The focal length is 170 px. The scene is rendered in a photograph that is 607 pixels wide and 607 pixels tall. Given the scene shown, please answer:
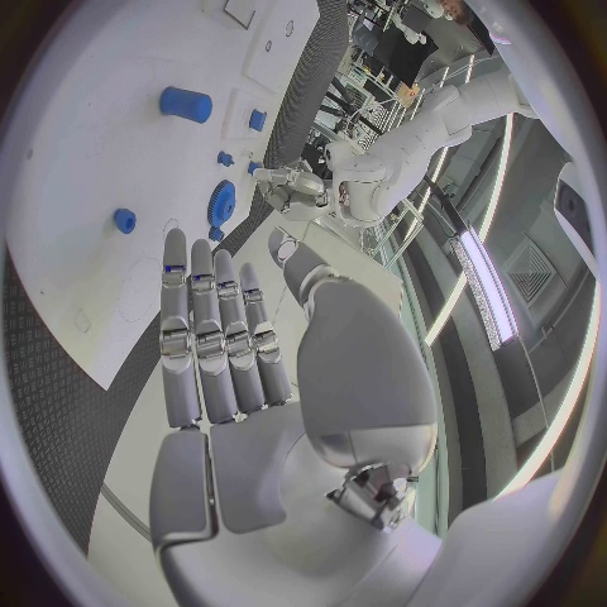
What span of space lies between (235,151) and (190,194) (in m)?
0.095

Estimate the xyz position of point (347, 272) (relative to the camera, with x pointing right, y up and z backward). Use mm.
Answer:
(368, 178, -1212)

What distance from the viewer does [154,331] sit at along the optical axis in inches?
8.02

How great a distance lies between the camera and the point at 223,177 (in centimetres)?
21.4

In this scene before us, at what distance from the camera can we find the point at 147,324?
6.95 inches

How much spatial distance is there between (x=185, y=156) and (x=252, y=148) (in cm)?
16.0

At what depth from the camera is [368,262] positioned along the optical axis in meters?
1.236

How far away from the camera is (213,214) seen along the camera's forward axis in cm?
21.8

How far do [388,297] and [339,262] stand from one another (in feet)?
1.452

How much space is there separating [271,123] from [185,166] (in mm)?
206

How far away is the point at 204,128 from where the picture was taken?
125mm

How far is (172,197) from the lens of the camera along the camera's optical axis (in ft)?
0.447

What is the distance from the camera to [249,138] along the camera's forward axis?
218 mm

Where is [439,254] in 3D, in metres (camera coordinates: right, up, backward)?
(2.121, 0.572, -1.968)

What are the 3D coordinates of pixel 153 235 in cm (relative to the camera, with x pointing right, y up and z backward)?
(-14.7, 5.5, -13.3)

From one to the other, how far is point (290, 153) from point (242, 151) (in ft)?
1.093

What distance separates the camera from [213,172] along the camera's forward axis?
184 millimetres

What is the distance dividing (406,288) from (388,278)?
3.760 feet

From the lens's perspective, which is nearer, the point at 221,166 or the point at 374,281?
the point at 221,166
